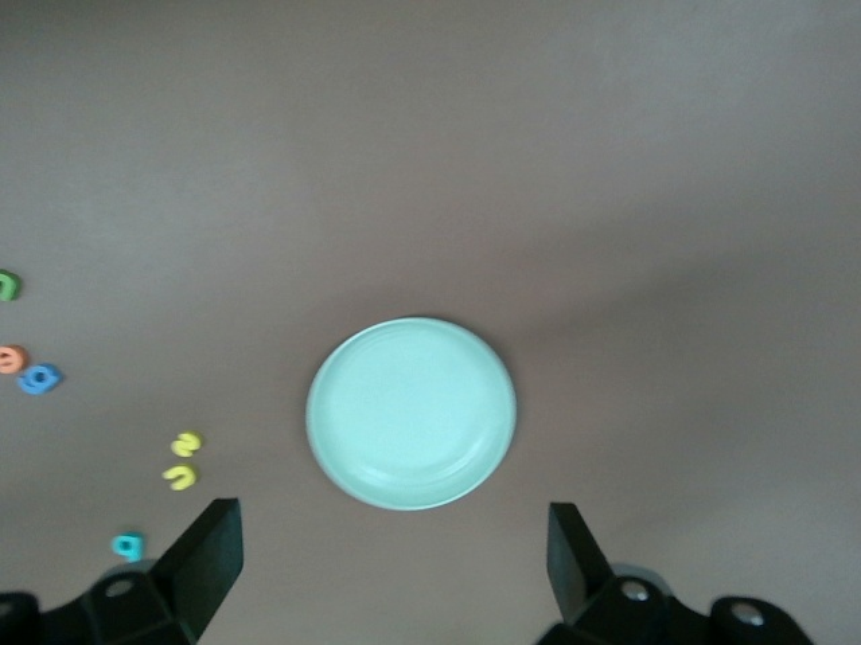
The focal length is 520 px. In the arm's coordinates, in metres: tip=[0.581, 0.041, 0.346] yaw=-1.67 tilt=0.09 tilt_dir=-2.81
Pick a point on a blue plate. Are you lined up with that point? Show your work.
Blue plate: at (413, 409)
Going straight down, the gripper lands at: (404, 318)
Gap right in the picture ≈ 0.007 m
Gap up in the picture ≈ -0.097 m
Picture right, in the arm's axes = (cos(yaw), sin(yaw)) = (cos(-1.67), sin(-1.67)) = (-0.099, -0.995)
Picture up, in the arm's axes = (-sin(yaw), cos(yaw)) = (0.995, -0.099)
Move = gap right × picture right + gap up × picture up = 0.007 × (-0.099, -0.995) + (-0.097) × (0.995, -0.099) = (-0.097, 0.003) m
Target = tip + move = (0.581, 0.041) + (-0.097, 0.003) = (0.484, 0.044) m
Distance to move = √((-0.097)² + 0.003²) = 0.097 m
Lined up (within 0.02 m)? 0.097 ≥ 0.02, so no
